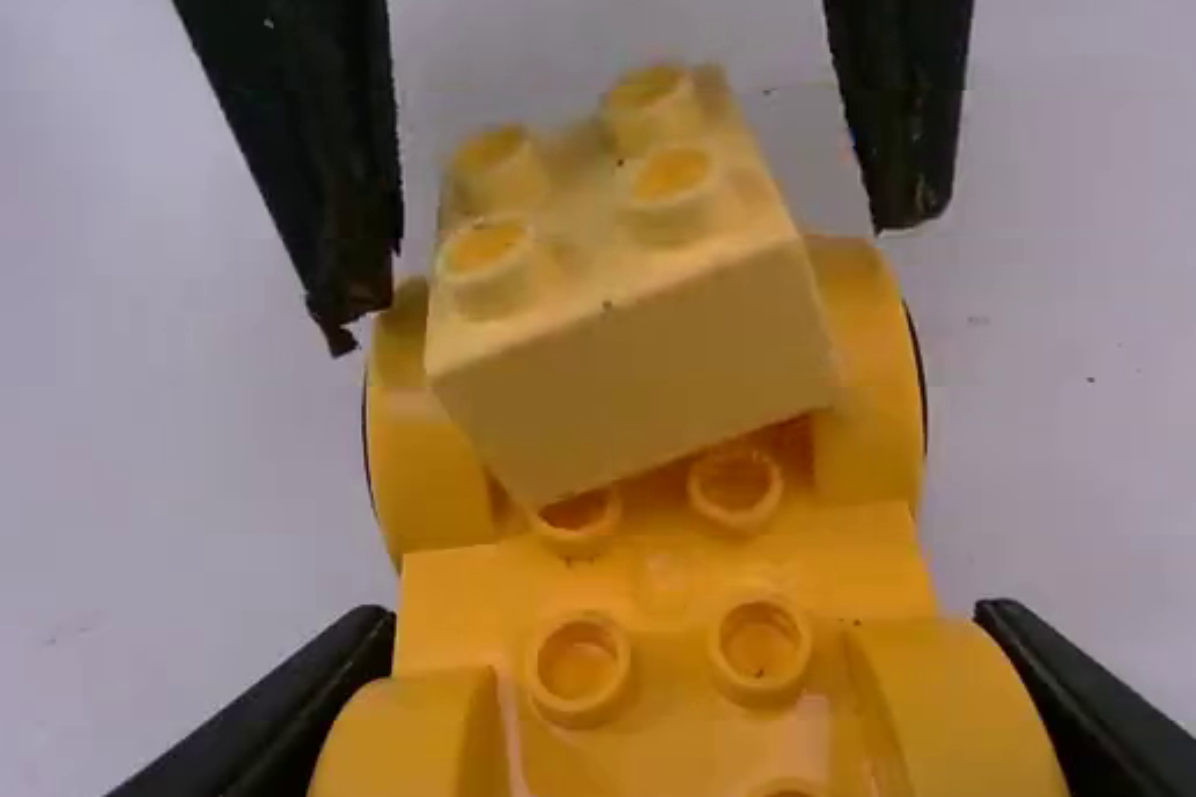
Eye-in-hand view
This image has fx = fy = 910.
Query: I'm curious how wide the pale yellow brick at <640, 362> is. Use a full sentence.
Result: From the image, the width of the pale yellow brick at <640, 362> is estimated at 32 millimeters.
Query: How far away does the pale yellow brick at <640, 362> sit from the point where this was shot? Use a full sentence.
Result: The pale yellow brick at <640, 362> is at a depth of 78 millimeters.
